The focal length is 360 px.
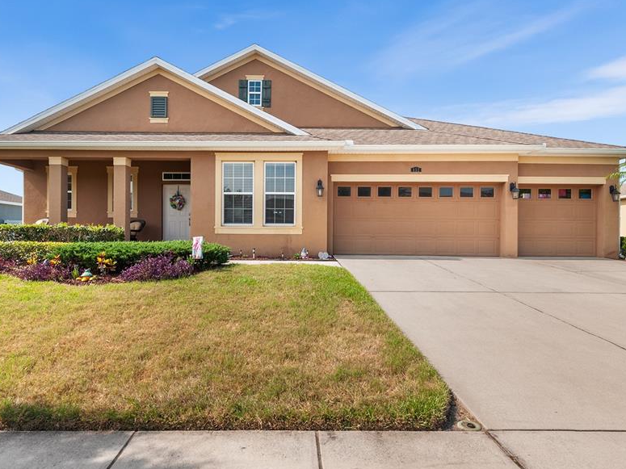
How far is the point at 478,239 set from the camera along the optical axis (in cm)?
1276

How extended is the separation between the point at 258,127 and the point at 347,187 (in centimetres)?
361

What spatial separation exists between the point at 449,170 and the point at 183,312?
1026cm

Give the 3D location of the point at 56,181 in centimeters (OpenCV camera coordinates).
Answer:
(-794, -166, 1066)

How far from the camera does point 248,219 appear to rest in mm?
11054

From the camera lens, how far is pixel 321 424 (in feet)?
9.87

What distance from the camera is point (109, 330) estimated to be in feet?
14.9

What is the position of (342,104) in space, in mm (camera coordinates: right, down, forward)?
(1168, -5287, 14840)

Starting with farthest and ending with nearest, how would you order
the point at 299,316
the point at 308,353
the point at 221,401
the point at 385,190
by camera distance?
the point at 385,190, the point at 299,316, the point at 308,353, the point at 221,401

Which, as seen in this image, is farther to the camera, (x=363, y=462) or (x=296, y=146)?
(x=296, y=146)

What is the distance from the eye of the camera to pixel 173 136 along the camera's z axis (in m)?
11.1

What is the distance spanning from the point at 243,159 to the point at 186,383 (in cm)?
836

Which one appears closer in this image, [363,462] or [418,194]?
[363,462]

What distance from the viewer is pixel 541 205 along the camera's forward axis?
13206mm

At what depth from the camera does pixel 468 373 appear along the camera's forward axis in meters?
4.05

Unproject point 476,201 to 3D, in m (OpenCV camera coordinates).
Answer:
(5.46, -1.13, 12.74)

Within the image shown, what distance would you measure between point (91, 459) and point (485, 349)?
431 cm

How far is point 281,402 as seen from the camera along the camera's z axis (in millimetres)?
3227

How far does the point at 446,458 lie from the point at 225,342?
2.60 m

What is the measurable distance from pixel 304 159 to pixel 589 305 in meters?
7.53

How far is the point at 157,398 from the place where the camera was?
3.20m

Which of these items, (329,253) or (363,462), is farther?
(329,253)

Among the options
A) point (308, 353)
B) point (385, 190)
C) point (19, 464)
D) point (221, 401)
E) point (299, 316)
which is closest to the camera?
point (19, 464)
